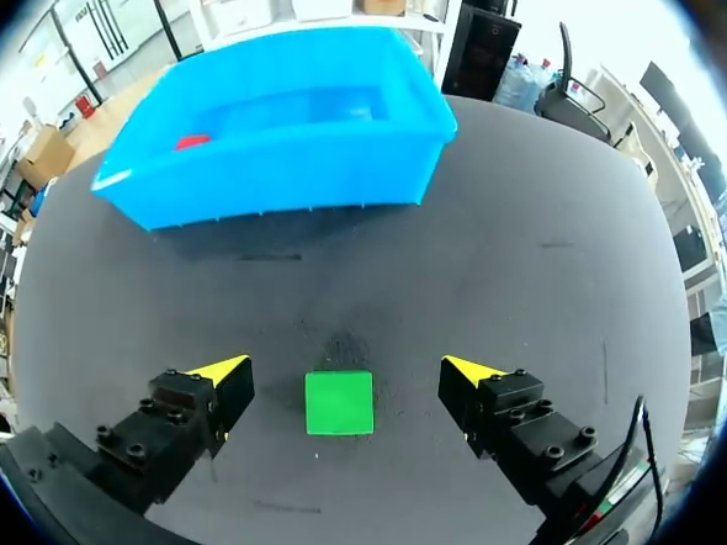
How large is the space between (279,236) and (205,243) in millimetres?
55

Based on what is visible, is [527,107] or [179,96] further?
[527,107]

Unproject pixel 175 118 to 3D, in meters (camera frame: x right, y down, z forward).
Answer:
(-0.187, -0.153, 0.175)

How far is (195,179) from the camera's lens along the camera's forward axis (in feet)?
0.379

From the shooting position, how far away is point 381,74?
19.8 cm

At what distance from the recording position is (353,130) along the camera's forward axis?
10.2cm

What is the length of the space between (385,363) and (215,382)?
0.089 metres

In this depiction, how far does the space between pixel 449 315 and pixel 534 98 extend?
1.759 m

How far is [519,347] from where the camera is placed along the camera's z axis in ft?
0.455

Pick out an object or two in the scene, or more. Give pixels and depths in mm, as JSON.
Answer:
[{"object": "green cube", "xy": [338, 405], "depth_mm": 101}, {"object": "red cube", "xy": [194, 141], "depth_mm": 148}, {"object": "blue box", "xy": [287, 185], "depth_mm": 138}]

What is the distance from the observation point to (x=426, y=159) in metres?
0.126

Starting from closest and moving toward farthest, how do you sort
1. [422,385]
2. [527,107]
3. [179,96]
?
[422,385], [179,96], [527,107]

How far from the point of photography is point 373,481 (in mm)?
111

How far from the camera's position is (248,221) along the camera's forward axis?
0.528 ft

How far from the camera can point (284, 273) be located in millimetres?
150

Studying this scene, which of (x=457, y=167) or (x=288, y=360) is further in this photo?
(x=457, y=167)

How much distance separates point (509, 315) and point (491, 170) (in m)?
0.118

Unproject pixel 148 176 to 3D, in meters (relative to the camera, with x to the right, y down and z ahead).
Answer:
(-0.118, -0.052, 0.100)
